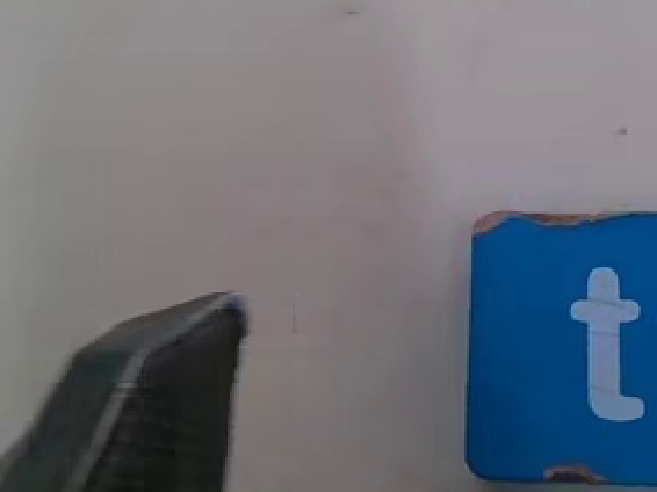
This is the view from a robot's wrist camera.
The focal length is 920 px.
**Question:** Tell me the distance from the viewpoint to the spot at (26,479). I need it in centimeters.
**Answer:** 6.7

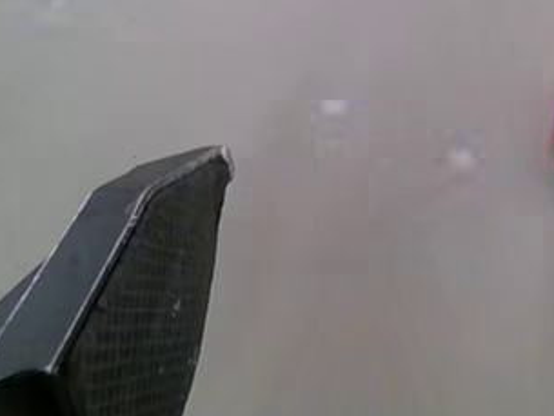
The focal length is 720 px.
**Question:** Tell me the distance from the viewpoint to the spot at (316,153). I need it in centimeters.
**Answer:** 17.0

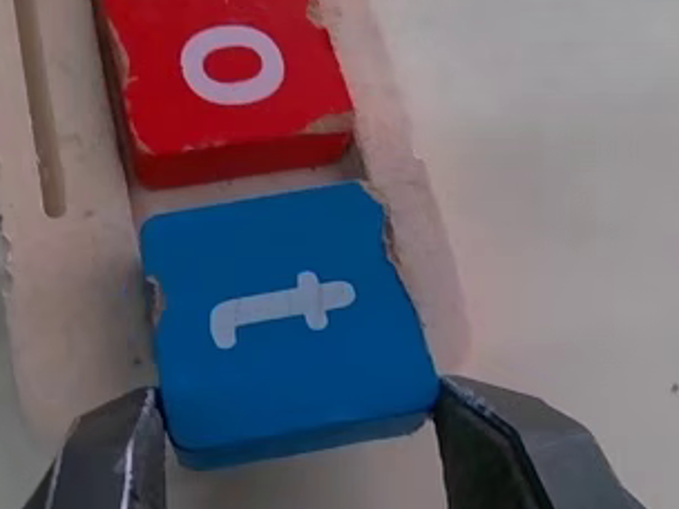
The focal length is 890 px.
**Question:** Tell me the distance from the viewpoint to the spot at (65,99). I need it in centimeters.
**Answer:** 12.7

